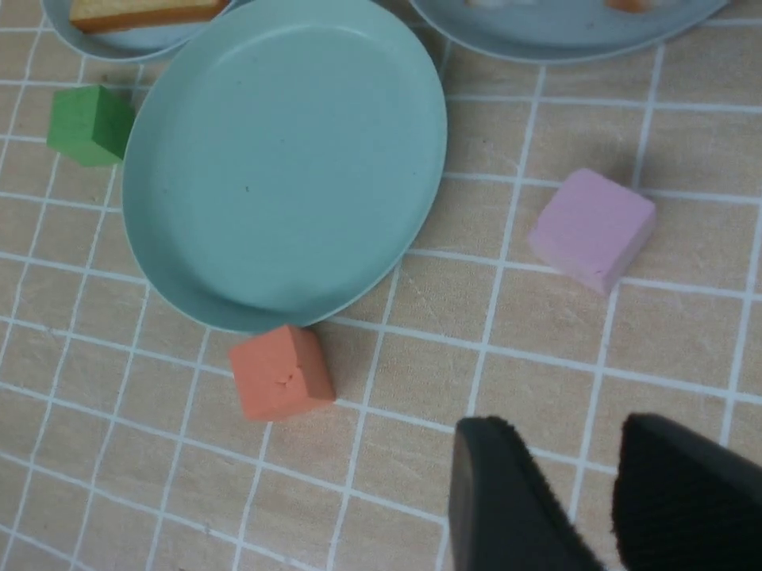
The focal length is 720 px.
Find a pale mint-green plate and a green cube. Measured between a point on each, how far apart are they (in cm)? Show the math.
Pale mint-green plate: pixel (285, 157), depth ≈ 39.9 cm
Green cube: pixel (90, 113), depth ≈ 42.9 cm
Difference in the image plane ≈ 11.9 cm
Depth difference = 42.9 − 39.9 = 3.0 cm
Distance = √(difference in the image plane² + depth difference²) = √(11.9² + 3.0²) = 12.3 cm
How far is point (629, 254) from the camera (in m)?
0.295
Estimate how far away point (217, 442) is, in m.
0.383
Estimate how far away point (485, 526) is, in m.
0.085
